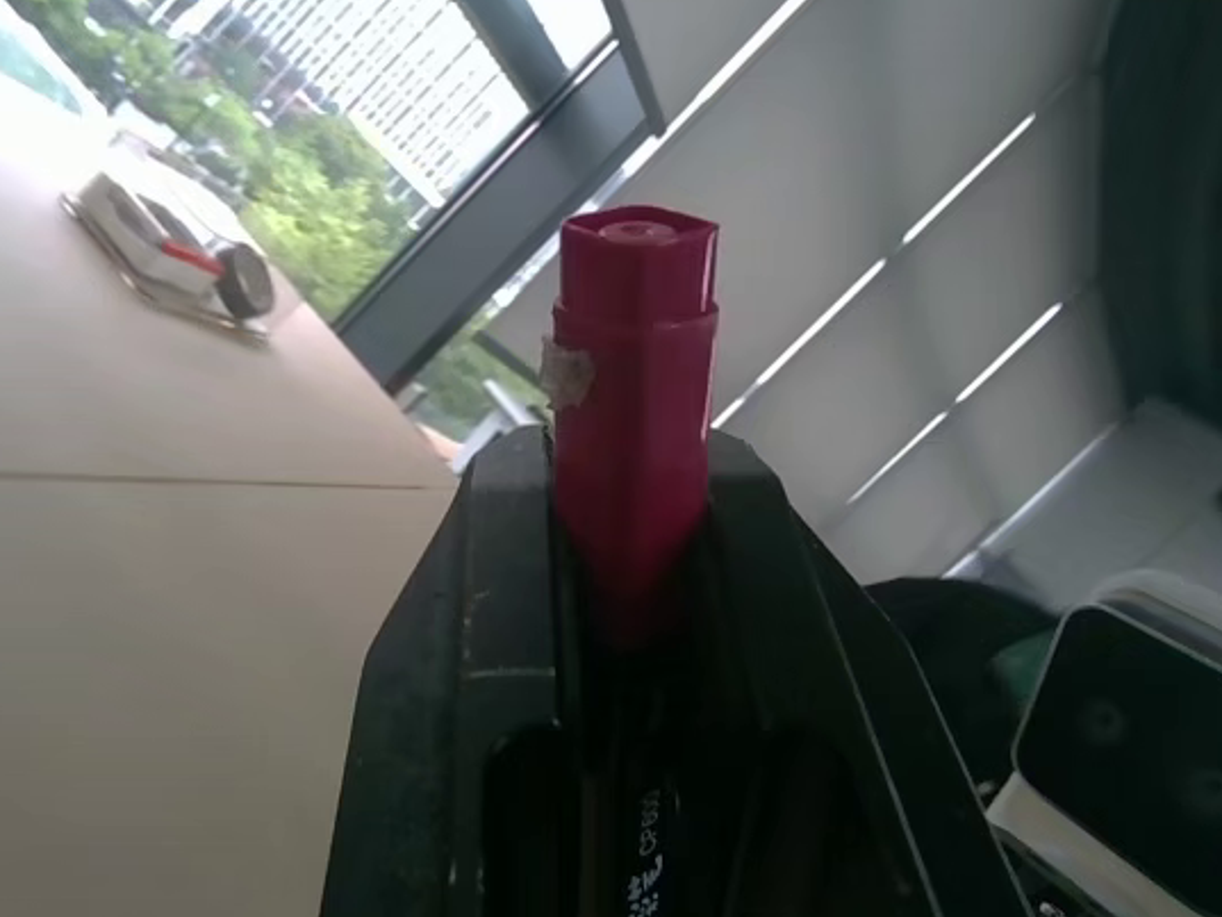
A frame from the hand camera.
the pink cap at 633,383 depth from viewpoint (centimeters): 7
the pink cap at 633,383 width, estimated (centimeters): 1
